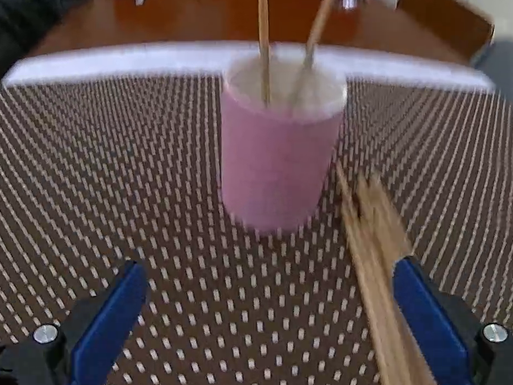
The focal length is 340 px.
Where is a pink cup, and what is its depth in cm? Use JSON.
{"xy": [276, 151], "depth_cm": 20.3}
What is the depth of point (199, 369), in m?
0.17
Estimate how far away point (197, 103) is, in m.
0.36
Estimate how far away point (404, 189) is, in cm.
30.0
